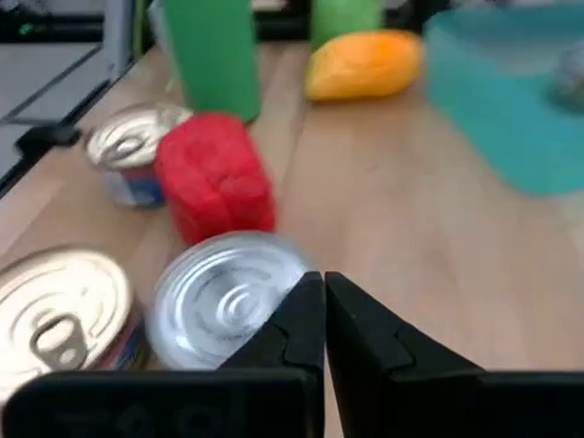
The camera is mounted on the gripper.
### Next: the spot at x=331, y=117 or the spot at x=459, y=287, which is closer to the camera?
The spot at x=459, y=287

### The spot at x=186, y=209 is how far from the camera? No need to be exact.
0.22 meters

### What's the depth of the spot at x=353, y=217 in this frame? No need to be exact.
0.28 meters

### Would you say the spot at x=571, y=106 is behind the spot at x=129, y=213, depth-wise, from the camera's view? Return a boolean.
True

